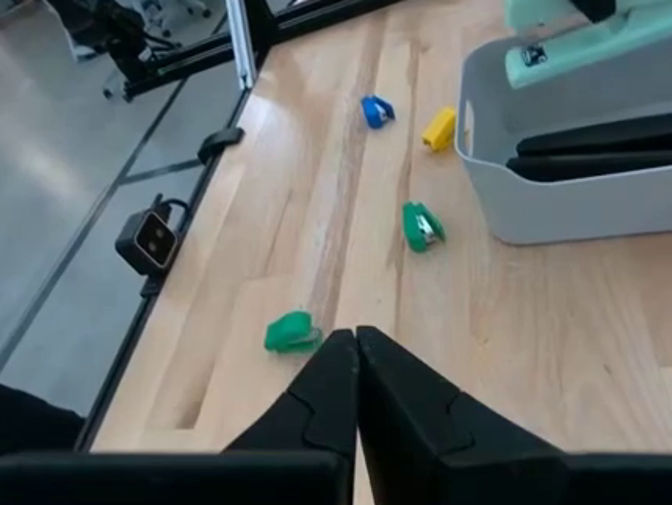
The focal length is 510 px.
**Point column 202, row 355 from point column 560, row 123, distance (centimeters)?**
That's roughly 33.2 centimeters.

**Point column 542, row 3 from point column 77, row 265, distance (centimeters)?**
That's roughly 233.4 centimeters.

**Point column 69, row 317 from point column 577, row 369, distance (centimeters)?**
That's roughly 211.0 centimeters.

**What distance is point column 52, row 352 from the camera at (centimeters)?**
It's about 188.1 centimeters away.

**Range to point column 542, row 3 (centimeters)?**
It's roughly 30.4 centimeters from the lens.

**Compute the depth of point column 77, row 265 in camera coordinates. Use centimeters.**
About 222.8 centimeters.

